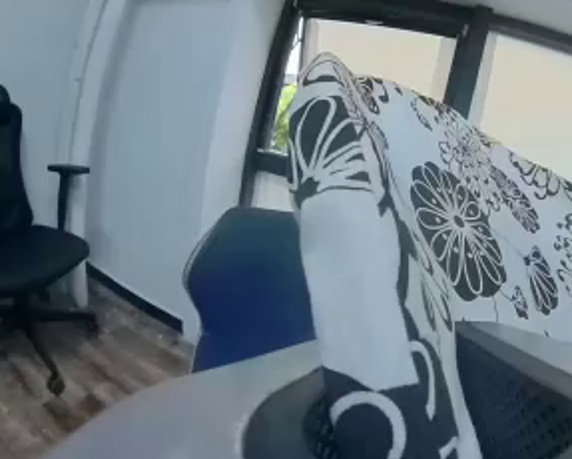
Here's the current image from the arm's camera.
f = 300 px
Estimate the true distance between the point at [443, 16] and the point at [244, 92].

Around 0.898 metres

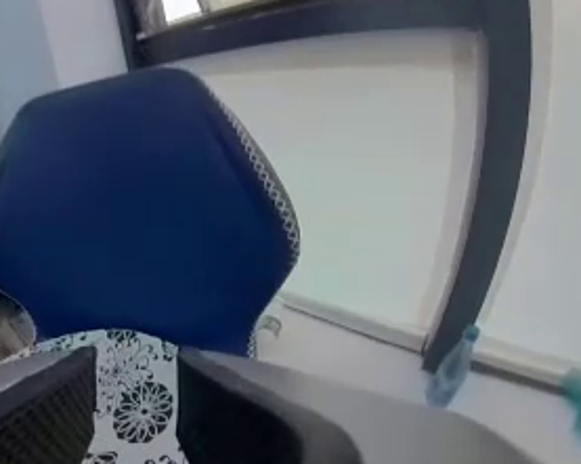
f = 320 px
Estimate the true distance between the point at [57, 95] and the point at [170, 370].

Around 0.382 metres

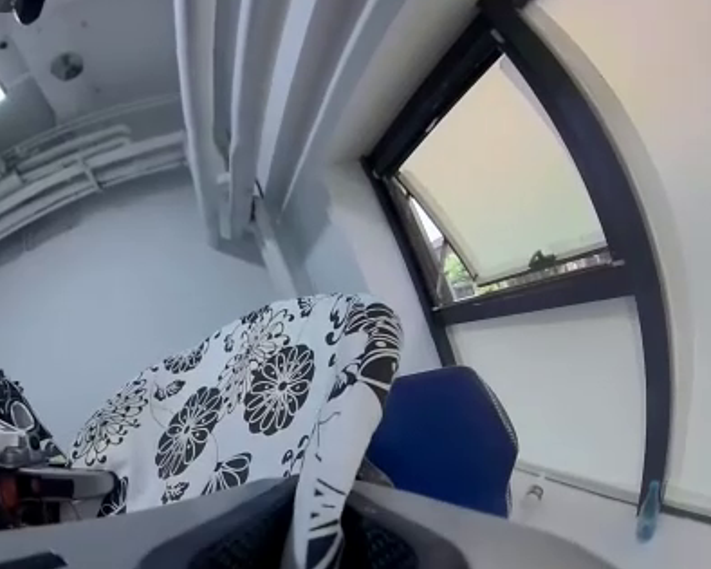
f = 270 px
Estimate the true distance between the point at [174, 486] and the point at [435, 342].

Around 1.291 metres

